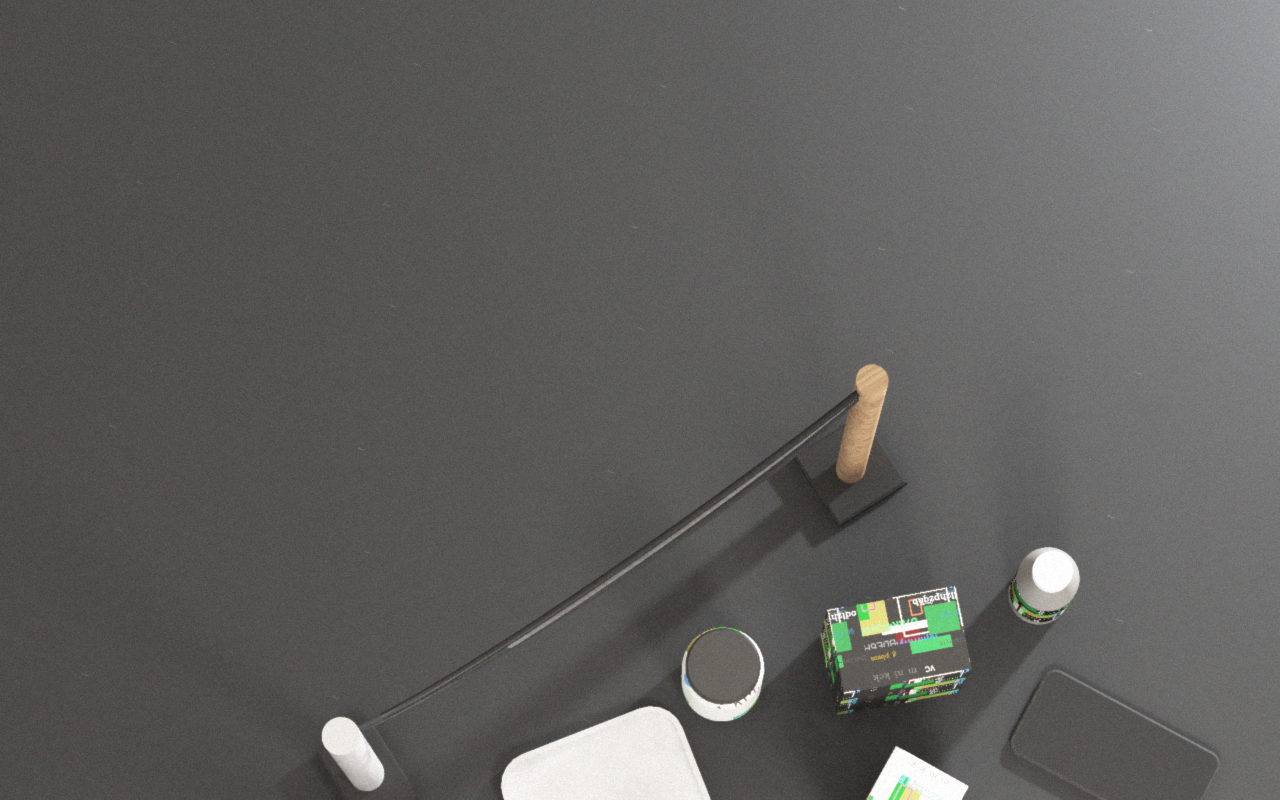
Need depth of the spot at pixel [122, 748] from the camera. Use m. Number only. Answer: 3.77
Need depth of the bottle at [1043, 585] from the camera. Use m. Number only. Answer: 3.64
Need depth of the jar at [722, 674] from the camera. Use m. Number only. Answer: 3.65
Need depth of the phone at [1109, 746] from the camera. Use m. Number only. Answer: 3.75
Need depth of the box at [895, 650] from the camera. Use m. Number only. Answer: 3.61
